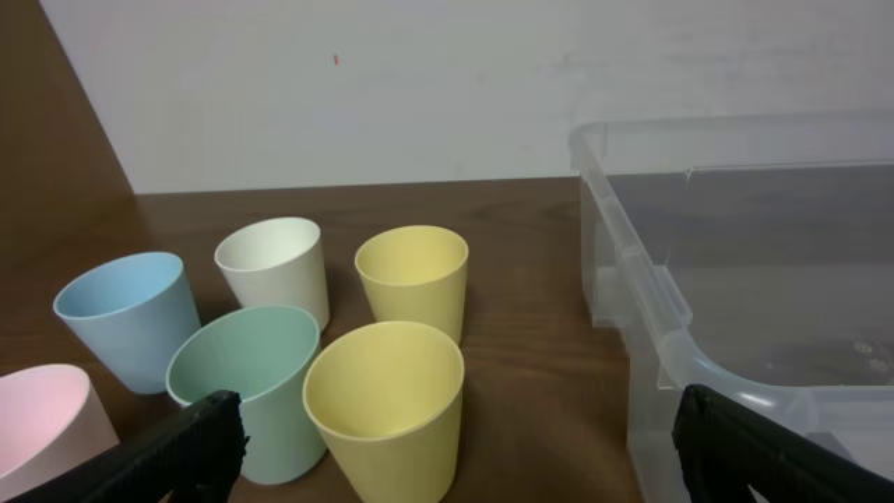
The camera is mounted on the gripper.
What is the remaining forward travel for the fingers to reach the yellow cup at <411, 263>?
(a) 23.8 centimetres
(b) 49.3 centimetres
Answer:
(a)
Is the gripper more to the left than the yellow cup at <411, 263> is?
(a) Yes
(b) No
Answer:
(b)
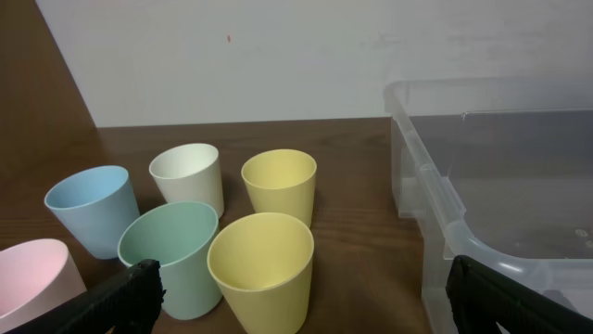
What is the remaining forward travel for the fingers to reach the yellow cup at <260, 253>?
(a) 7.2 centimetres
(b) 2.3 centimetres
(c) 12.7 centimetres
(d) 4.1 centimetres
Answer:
(c)
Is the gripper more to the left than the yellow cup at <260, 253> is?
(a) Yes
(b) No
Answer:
(b)
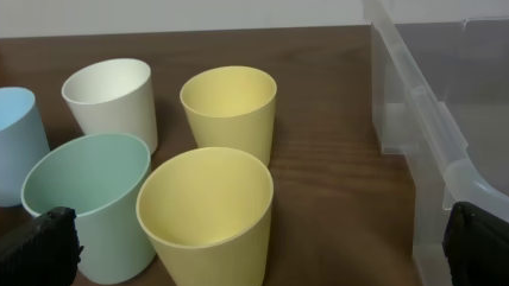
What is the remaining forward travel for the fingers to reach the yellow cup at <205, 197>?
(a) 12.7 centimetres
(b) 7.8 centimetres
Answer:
(a)
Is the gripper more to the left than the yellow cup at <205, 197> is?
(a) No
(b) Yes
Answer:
(a)
